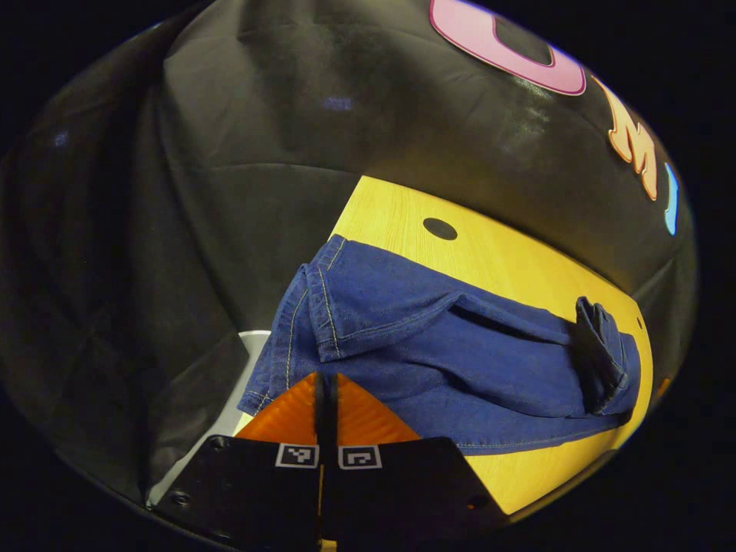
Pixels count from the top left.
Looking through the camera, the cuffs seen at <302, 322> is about 17.1 cm away.
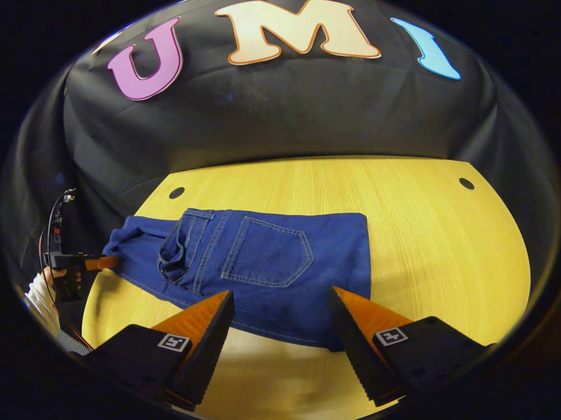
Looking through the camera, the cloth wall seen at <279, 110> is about 40.9 cm away.
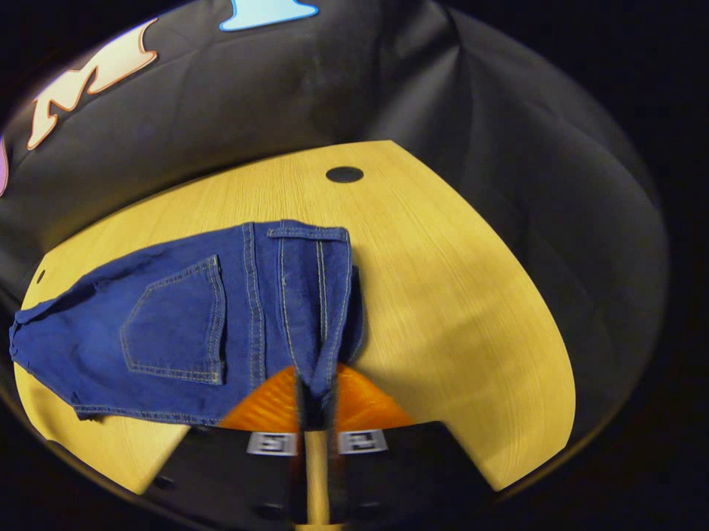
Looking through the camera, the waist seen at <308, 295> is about 16.0 cm away.
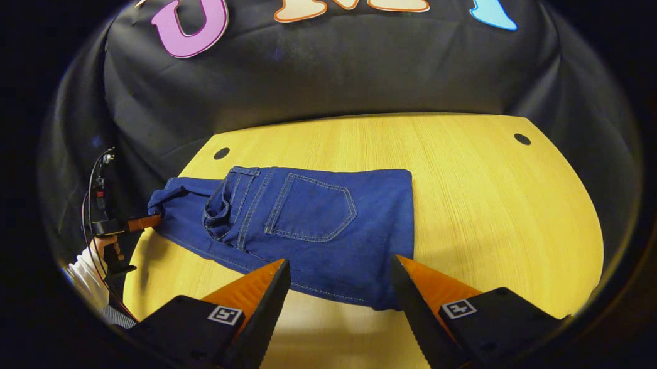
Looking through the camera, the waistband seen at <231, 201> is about 33.1 cm away.
